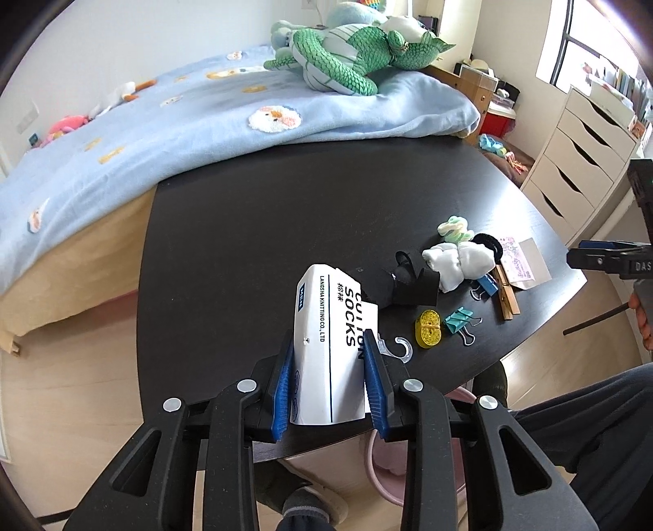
Prompt: am i right that the spot at pixel (347, 396) is further from camera than the spot at pixel (336, 250)
Return a boolean.
Response: False

Prompt: The spot at pixel (274, 221) vs the spot at pixel (185, 277): is the first one farther from the camera? Return a boolean.
Response: True

Prompt: Locate a white cardboard sock package and estimate the distance from the camera (centimetres).
Response: (331, 346), 9.7 cm

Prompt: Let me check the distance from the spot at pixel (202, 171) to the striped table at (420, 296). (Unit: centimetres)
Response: Not in frame

